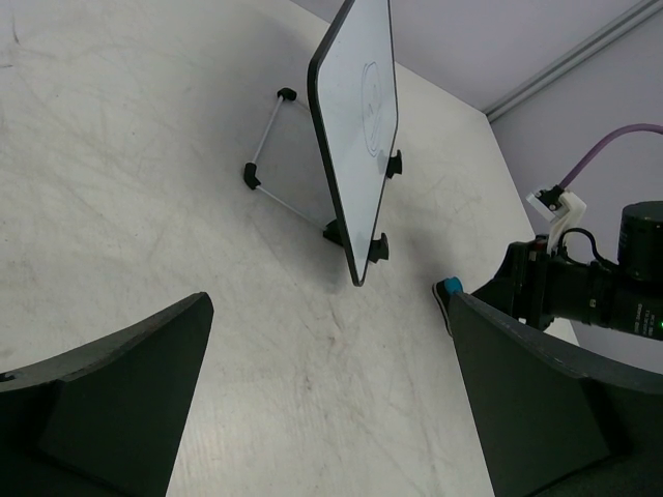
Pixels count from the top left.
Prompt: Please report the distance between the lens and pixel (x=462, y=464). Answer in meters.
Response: That's 0.416 metres.

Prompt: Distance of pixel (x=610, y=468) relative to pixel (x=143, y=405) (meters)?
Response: It comes to 0.097 metres.

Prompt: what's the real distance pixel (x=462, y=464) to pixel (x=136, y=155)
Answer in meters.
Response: Best guess: 0.421 metres.

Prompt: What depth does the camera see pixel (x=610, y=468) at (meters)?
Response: The camera is 0.066 metres from pixel (x=610, y=468).

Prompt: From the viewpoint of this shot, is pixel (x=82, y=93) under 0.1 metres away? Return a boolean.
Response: False

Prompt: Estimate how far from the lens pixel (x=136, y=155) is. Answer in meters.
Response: 0.312 metres, roughly.

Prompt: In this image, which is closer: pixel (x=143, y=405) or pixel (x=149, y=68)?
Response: Pixel (x=143, y=405), I think.

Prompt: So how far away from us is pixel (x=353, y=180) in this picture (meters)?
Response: I'd say 0.341 metres.

